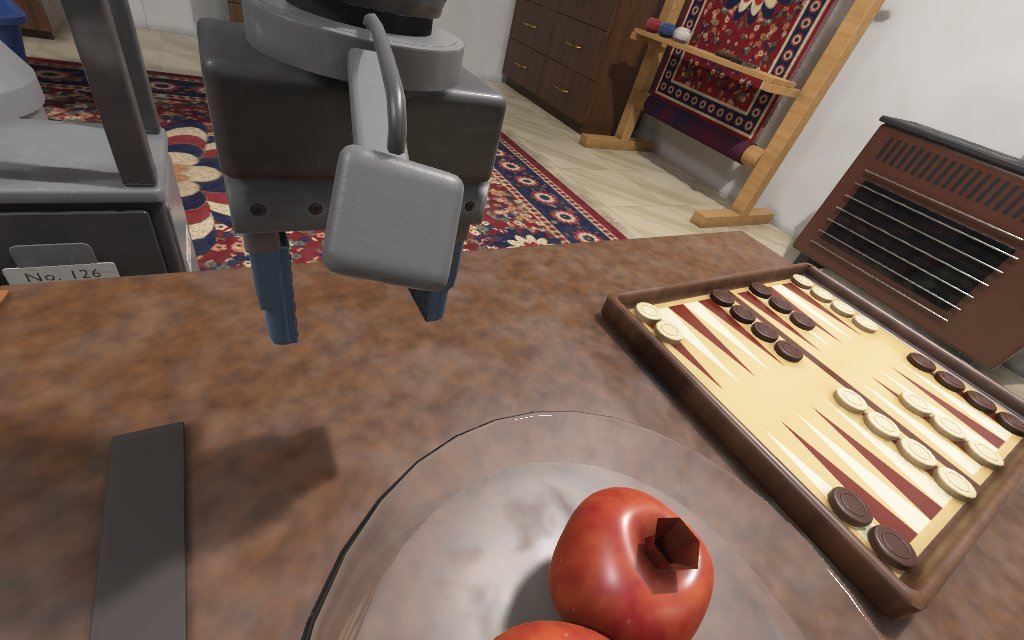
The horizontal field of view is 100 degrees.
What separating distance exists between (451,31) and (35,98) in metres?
2.75

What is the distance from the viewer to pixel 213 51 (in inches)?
4.67

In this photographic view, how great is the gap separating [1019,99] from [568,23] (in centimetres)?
209.2

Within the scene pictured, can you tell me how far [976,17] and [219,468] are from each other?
2585mm

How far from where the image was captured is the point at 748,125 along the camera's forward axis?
2007mm

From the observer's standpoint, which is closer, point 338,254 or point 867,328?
point 338,254

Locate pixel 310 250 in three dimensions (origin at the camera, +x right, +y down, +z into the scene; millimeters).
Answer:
(-542, -187, 1159)

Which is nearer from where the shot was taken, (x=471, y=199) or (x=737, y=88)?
(x=471, y=199)

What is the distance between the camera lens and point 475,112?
15.7 centimetres

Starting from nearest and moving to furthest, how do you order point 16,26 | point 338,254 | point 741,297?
point 338,254
point 741,297
point 16,26

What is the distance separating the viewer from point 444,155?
162 mm

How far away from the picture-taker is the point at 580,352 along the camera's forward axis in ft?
1.35

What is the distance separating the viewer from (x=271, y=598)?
0.697ft

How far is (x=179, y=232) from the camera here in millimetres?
497

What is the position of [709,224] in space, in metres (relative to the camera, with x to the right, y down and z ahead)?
(0.920, -0.445, 2.007)

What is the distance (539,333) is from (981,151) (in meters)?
1.79

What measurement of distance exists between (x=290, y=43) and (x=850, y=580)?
0.42 meters

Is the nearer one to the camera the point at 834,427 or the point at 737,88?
the point at 834,427

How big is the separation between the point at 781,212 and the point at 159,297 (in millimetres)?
2594

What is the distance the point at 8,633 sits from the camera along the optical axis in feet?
0.60

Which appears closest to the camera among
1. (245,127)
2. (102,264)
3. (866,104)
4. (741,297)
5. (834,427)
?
(245,127)

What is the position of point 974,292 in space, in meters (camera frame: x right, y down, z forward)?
(1.508, -0.090, 1.405)

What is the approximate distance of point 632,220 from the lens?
1.87m
